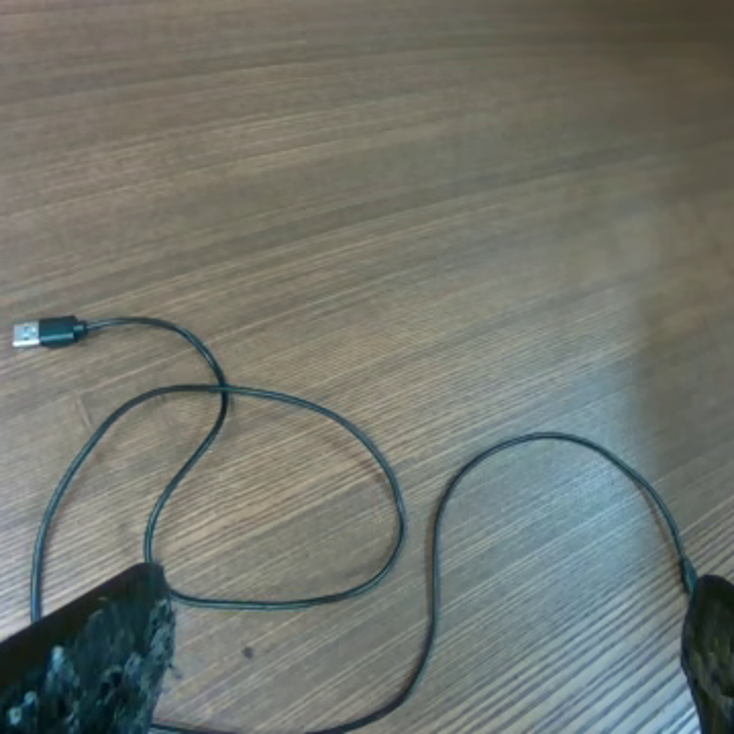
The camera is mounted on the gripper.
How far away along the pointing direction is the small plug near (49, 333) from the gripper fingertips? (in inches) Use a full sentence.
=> Along where the gripper points, the separation between its tips and the small plug near (49, 333) is 9.3 in.
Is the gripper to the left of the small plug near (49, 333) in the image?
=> no
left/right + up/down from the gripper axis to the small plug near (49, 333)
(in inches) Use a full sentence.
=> The sideways and vertical offset from the gripper's axis to the small plug near (49, 333) is 7.7 in left and 2.3 in down.
